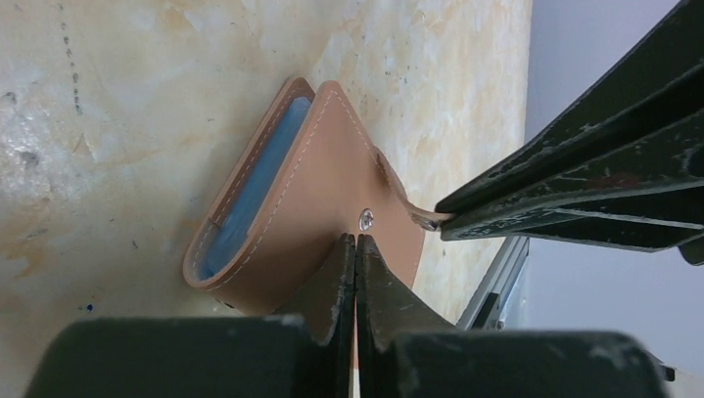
[request] I want to know how far the snap stud at <365, 217> is from the point at <7, 323>.
[A] 23 cm [B] 11 cm
[reply] B
[request] How far back from the lens is the snap stud at <365, 217>?
[A] 8 cm [B] 32 cm [C] 16 cm
[reply] C
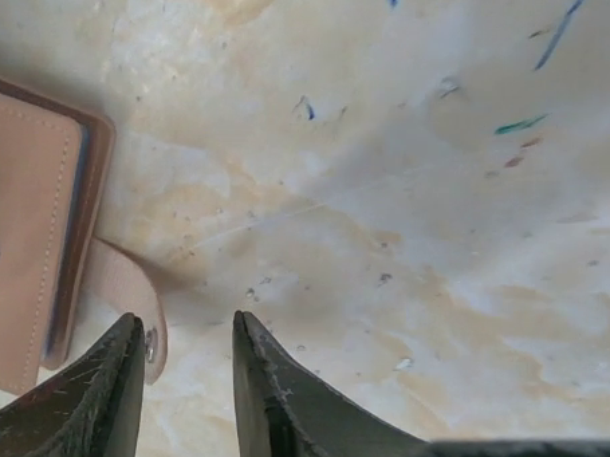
[request] I want to know how far the point at <305, 430> is from the point at <12, 201>.
[A] 45 cm [B] 24 cm [C] 13 cm [D] 84 cm
[reply] C
[request] How far back from the lens is the point at <436, 56>?
[A] 7 cm [B] 67 cm [C] 15 cm [D] 32 cm
[reply] C
